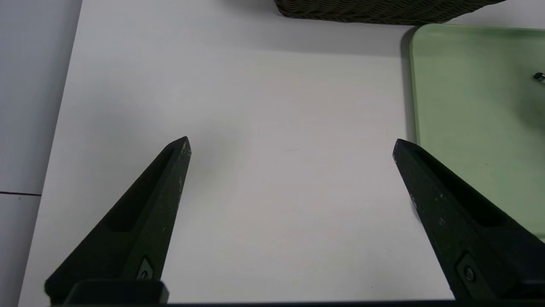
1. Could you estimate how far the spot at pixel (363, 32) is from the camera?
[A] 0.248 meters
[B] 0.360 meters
B
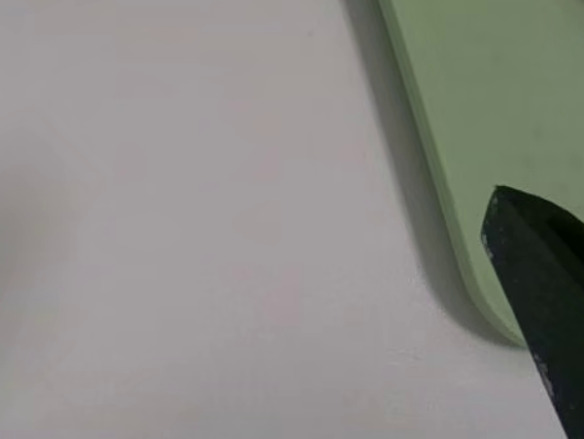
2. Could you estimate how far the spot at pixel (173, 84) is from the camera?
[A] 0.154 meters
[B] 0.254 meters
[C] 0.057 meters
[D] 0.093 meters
B
